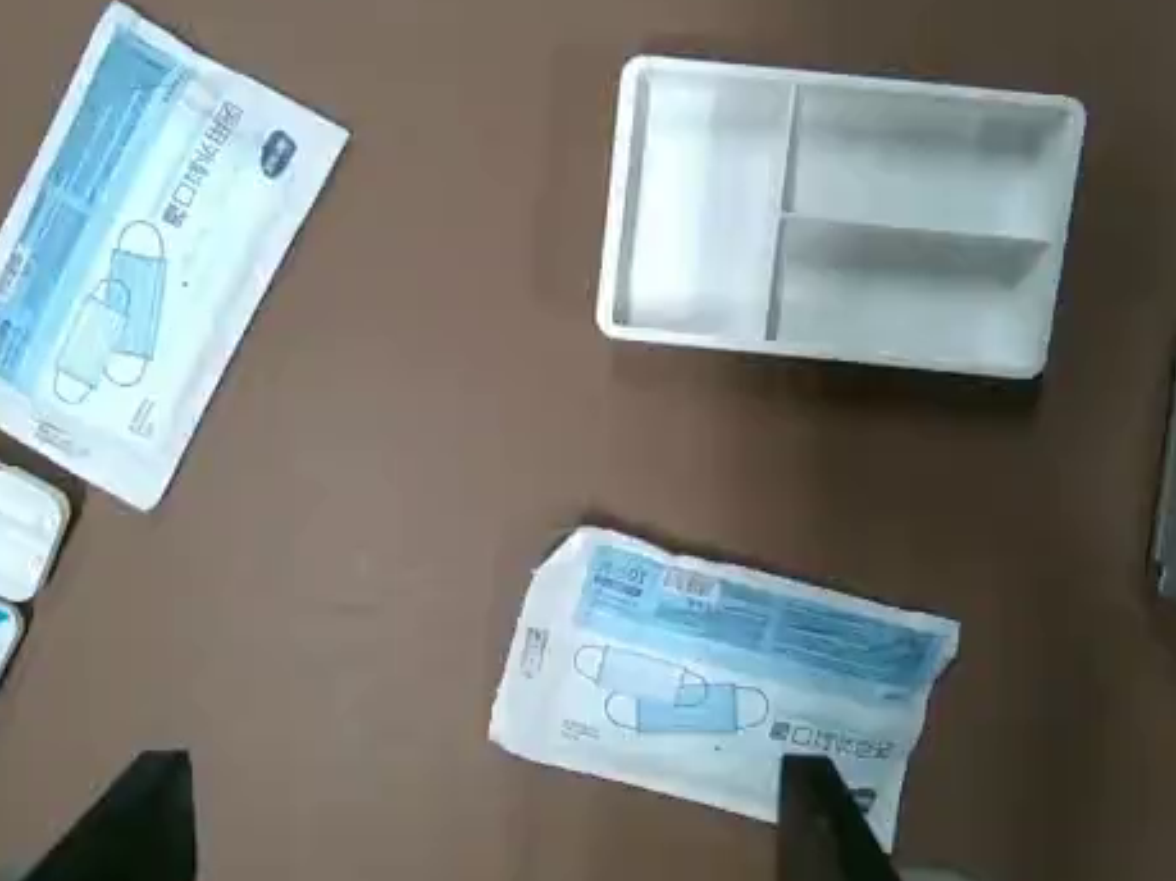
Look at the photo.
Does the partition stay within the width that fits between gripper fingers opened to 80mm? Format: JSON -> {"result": false}
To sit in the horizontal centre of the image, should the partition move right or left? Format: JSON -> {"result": "left"}
